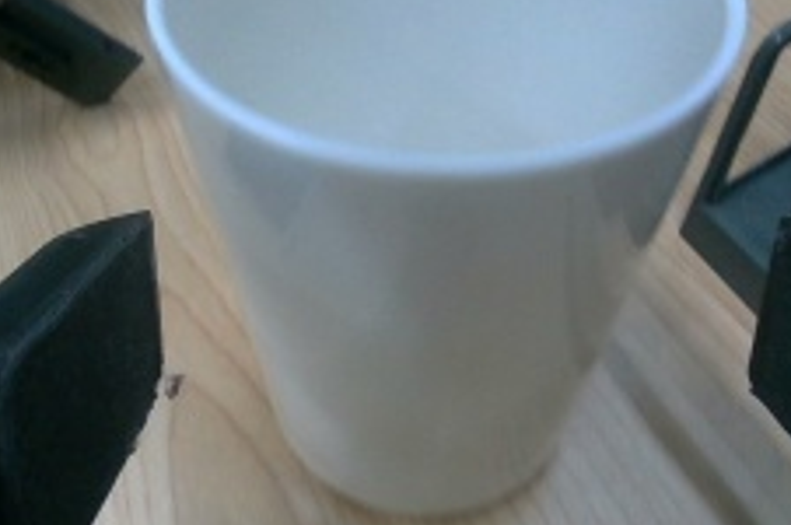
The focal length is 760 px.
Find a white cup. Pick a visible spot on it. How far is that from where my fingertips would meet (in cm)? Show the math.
Where the fingertips would meet: at (440, 267), depth: about 11.2 cm
White cup: at (449, 12), depth: about 12.9 cm
Forward = object depth - fingertip depth = 12.9 - 11.2 = 1.7 cm
Right of the fingertips: about 0.3 cm
Down from the fingertips: about -4.2 cm
Distance = sqrt(forward^2 + right^2 + down^2) = sqrt(1.7^2 + 0.3^2 + (-4.2)^2) = 4.5 cm
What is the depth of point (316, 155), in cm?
7.3
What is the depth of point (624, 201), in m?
0.08
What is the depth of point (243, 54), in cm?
11.7
